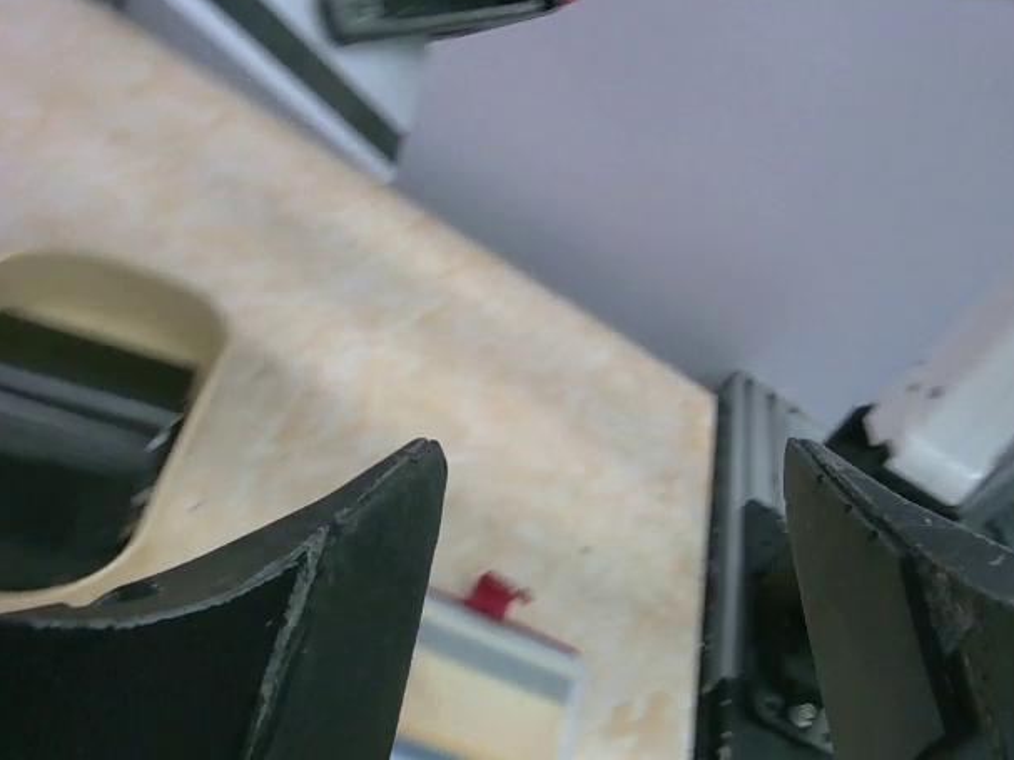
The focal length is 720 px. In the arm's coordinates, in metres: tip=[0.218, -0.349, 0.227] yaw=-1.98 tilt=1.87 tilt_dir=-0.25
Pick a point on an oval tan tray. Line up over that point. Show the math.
Oval tan tray: at (142, 293)
Where the gripper would land: below the image
Error right in the image ≈ -0.178 m
Error up in the image ≈ 0.209 m
Image right, in the arm's axes = (cos(yaw), sin(yaw)) = (cos(-1.98), sin(-1.98)) = (-0.398, -0.917)
Image up, in the arm's axes = (-sin(yaw), cos(yaw)) = (0.917, -0.398)
Move = error right × image right + error up × image up = -0.178 × (-0.398, -0.917) + 0.209 × (0.917, -0.398) = (0.262, 0.080) m
Target = tip + move = (0.218, -0.349) + (0.262, 0.080) = (0.480, -0.269) m
Length of the move = √(0.262² + 0.080²) = 0.274 m
Already lined up (within 0.02 m)? 0.274 ≥ 0.02, so no
